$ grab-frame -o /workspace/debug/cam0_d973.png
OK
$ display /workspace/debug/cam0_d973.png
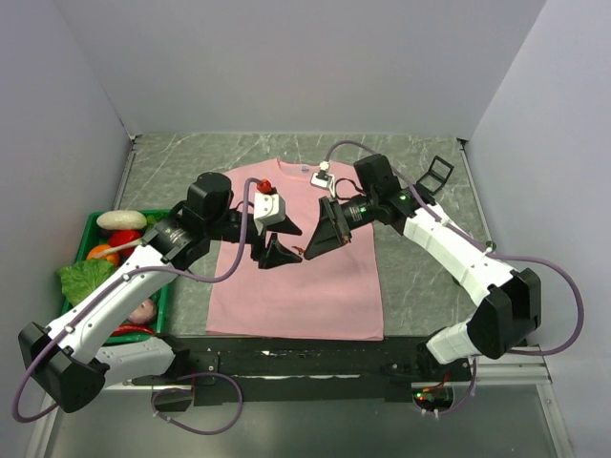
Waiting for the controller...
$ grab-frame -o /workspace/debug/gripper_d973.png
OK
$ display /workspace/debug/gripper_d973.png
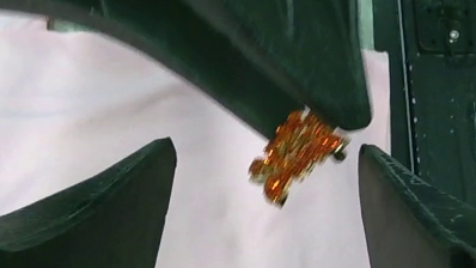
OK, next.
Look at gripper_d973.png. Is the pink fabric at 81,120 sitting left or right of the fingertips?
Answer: left
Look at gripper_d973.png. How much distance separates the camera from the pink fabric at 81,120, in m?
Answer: 0.45
